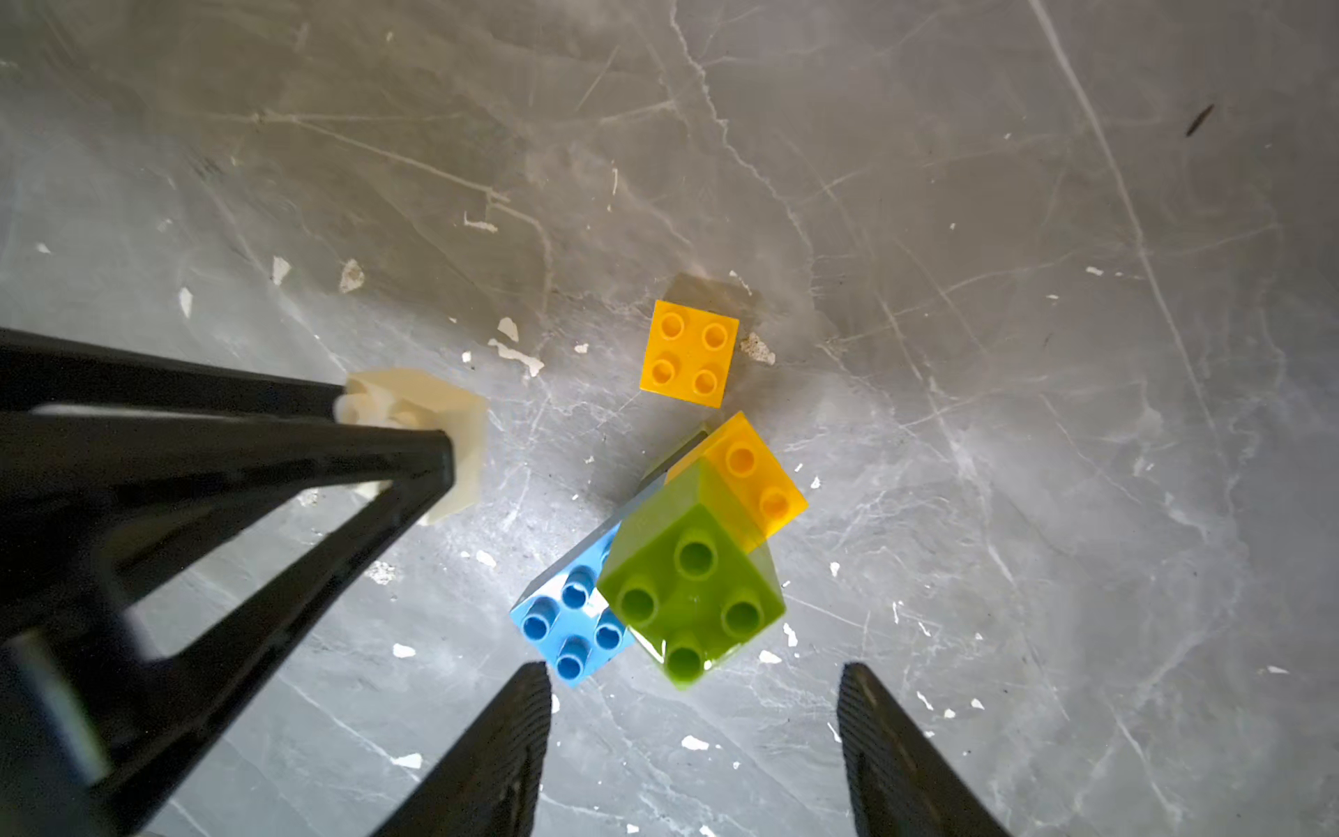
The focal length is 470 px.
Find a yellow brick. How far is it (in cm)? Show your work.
Location: (690, 347)
Edge pixels: (648, 345), (729, 364)
Span in pixels = sqrt((729 - 648)^2 + (364 - 345)^2) = 83 px
Real span ≈ 3.1 cm
Depth = focal length * real span / span in pixels = 470 * 3.1 / 83 = 17.6 cm
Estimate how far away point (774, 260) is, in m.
0.189
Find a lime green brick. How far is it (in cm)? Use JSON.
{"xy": [694, 594], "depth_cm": 10.2}
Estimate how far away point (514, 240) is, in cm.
19.1
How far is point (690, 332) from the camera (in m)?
0.174
